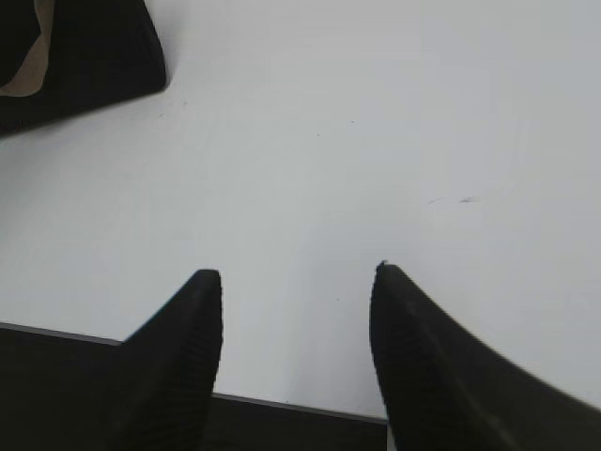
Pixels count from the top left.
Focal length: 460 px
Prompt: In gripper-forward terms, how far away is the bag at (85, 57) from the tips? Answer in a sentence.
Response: Projected onto the approach axis, the distance from the fingertips to the bag at (85, 57) comes to 33.5 centimetres.

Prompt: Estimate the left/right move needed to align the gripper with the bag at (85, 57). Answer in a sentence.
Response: Seen from the wrist camera, the bag at (85, 57) is offset from the fingertips by 18.1 centimetres to the left.

